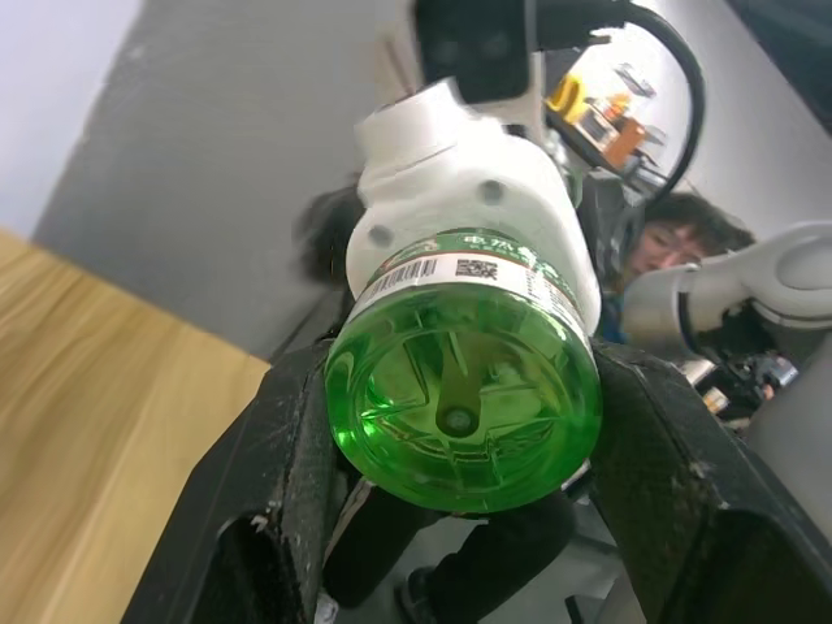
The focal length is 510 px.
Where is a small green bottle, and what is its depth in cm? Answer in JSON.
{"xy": [463, 393], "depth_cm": 8.5}
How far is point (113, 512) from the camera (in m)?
0.335
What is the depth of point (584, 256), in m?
0.121
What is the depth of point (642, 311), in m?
0.344
